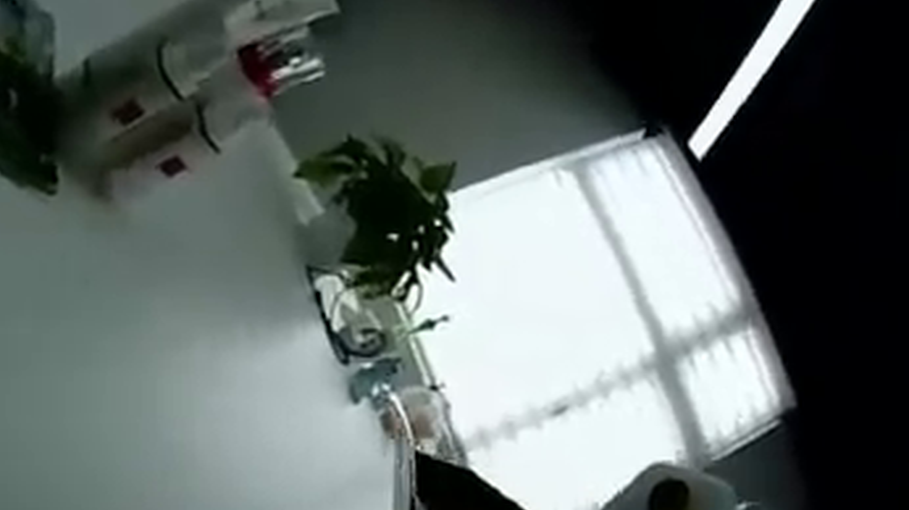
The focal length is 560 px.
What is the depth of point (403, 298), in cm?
124.0
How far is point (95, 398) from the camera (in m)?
0.242
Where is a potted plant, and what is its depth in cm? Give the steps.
Position in the image: (387, 198)
Edges: (327, 216), (450, 222)
Size in the image = sqrt((450 - 327)**2 + (222 - 216)**2) = 123 px
Actual size ~ 27.6 cm
Distance = focal length * actual size / size in the image = 560 * 27.6 / 123 = 125.7 cm
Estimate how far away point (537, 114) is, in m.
2.705
